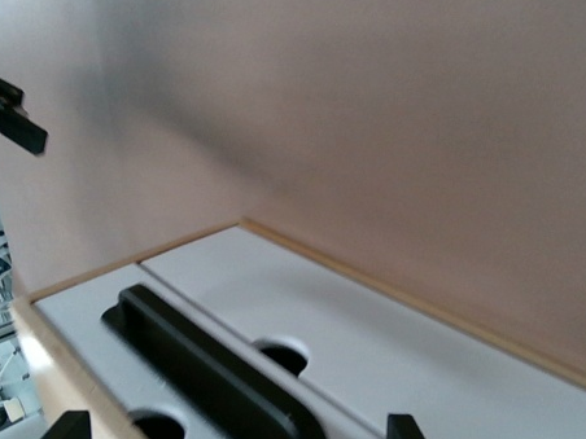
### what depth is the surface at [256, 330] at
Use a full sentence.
The z-distance from the camera to the surface at [256, 330] is 30.1 cm.

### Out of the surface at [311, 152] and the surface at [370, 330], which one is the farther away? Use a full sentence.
Between the surface at [311, 152] and the surface at [370, 330], the greater distance from the camera belongs to the surface at [311, 152].

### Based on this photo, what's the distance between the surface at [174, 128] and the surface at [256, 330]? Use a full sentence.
In the real scene, the surface at [174, 128] and the surface at [256, 330] are separated by 27.5 cm, point to point.

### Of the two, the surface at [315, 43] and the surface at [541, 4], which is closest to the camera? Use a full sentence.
From the camera's viewpoint, the closer of the surface at [315, 43] and the surface at [541, 4] is the surface at [541, 4].

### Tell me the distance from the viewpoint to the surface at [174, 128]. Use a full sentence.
The depth of the surface at [174, 128] is 50.4 cm.

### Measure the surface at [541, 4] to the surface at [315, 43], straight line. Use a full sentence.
The surface at [541, 4] and the surface at [315, 43] are 14.5 cm apart.

